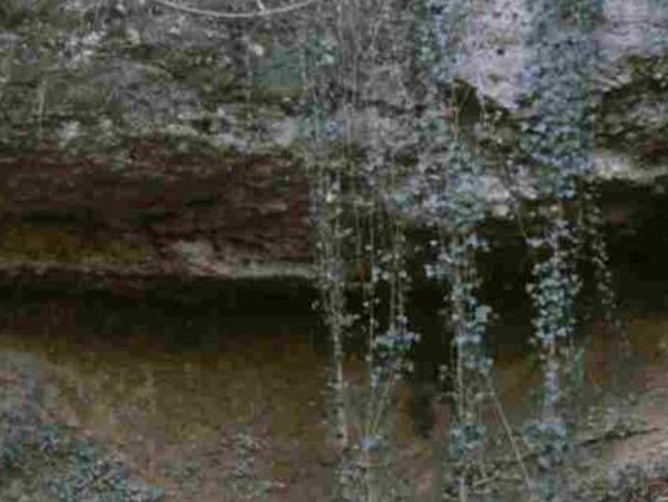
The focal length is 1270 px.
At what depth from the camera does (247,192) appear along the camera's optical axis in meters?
6.03

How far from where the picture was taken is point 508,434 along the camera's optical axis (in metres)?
6.18

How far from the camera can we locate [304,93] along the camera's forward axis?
5980 millimetres

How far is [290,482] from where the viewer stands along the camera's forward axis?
641 cm

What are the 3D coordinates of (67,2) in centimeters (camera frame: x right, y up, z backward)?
(-123, 115, -581)

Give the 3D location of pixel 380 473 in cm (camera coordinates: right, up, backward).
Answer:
(23, -111, -643)

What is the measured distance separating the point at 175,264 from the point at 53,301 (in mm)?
705

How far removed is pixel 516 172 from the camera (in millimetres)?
6041

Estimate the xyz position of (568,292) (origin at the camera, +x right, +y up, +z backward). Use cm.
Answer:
(104, -19, -590)

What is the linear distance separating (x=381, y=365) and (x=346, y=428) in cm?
59

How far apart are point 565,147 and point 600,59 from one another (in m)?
0.44

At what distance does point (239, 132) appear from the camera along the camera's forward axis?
5.87 m

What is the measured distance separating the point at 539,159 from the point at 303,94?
1117mm

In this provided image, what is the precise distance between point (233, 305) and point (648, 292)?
6.77 ft

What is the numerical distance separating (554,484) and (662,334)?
1.10 metres

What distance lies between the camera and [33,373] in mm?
6189

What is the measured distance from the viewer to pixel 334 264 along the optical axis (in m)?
6.04

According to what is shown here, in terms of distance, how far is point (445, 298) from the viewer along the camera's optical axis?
6.59 m
